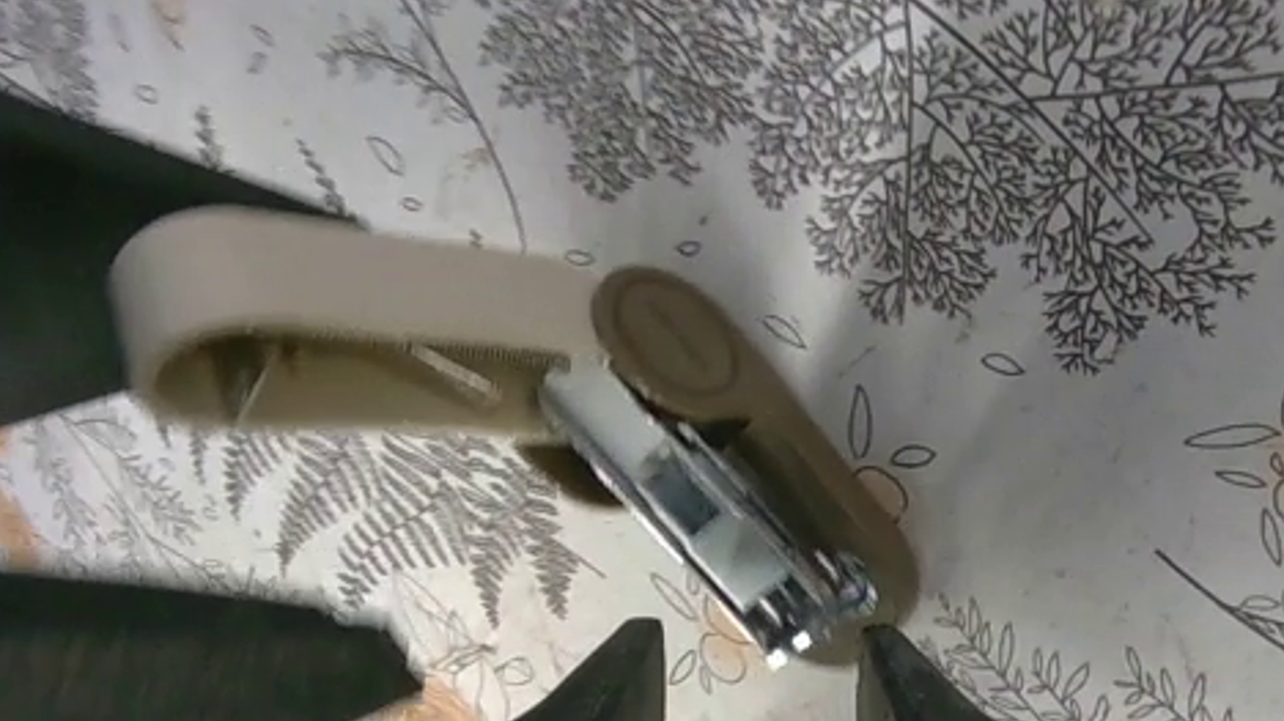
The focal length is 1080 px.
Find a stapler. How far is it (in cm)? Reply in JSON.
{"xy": [256, 316], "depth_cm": 11.3}
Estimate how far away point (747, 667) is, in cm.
18.5
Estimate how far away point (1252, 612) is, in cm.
13.7
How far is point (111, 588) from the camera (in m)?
0.092
